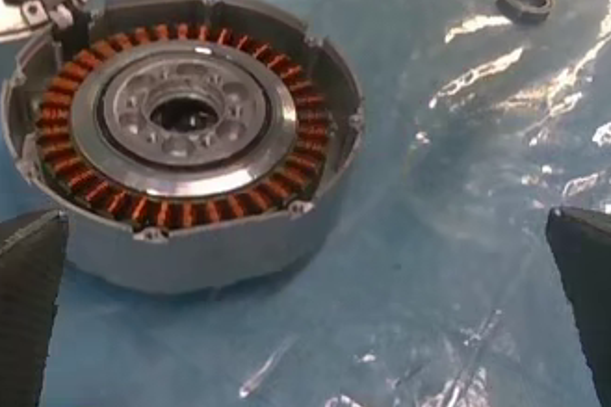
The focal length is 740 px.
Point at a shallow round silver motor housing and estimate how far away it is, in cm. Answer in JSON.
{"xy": [184, 121], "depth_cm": 20.0}
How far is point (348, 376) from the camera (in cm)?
17.9
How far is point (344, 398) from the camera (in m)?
0.17
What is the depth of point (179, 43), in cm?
21.0
